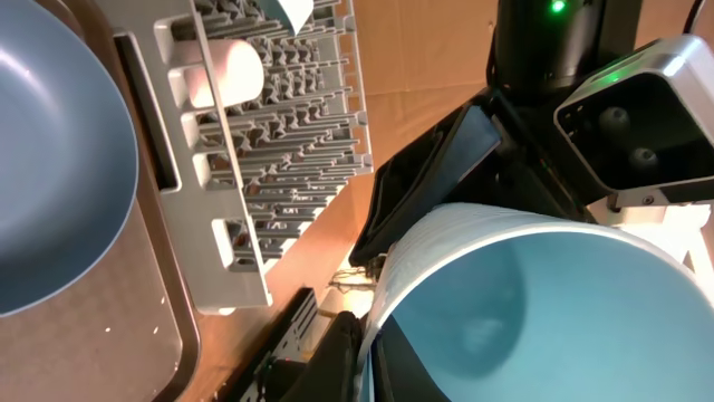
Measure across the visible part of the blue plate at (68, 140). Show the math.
Actual span ~ 17.8 cm
Opposite edges: (69, 30), (69, 285)
Apparent span = 285 - 30 = 255 px
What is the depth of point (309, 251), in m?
0.733
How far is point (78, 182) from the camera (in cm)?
28.5
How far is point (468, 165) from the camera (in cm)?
14.2
